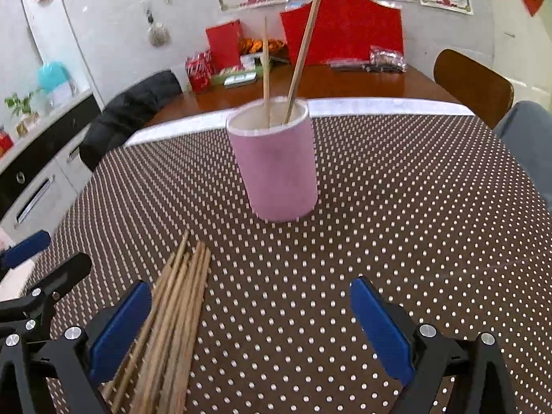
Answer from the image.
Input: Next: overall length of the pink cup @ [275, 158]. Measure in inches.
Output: 5.3
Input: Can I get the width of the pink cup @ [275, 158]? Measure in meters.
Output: 0.075
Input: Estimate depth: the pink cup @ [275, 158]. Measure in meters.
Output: 0.216
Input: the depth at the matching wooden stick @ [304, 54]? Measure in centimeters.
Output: 21.5
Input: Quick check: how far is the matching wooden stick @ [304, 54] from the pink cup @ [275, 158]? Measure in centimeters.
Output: 11.8
